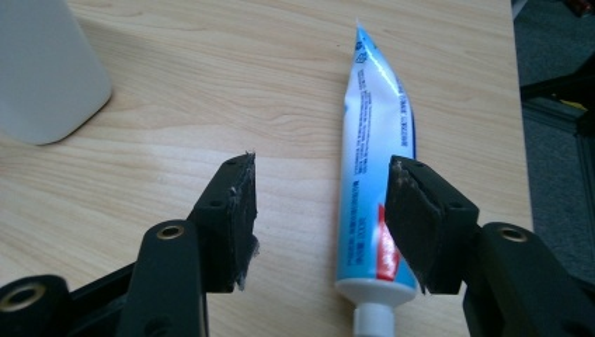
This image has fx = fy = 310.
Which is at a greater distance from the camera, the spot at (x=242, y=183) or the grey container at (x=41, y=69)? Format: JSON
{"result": "grey container at (x=41, y=69)"}
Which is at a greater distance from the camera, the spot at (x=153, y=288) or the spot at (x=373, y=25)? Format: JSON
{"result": "spot at (x=373, y=25)"}
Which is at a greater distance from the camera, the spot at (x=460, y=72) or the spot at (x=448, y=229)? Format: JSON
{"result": "spot at (x=460, y=72)"}
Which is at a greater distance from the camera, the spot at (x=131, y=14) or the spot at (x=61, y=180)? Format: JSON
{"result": "spot at (x=131, y=14)"}
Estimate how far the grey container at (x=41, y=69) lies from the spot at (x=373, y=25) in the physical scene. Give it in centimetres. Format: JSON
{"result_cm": 25.9}
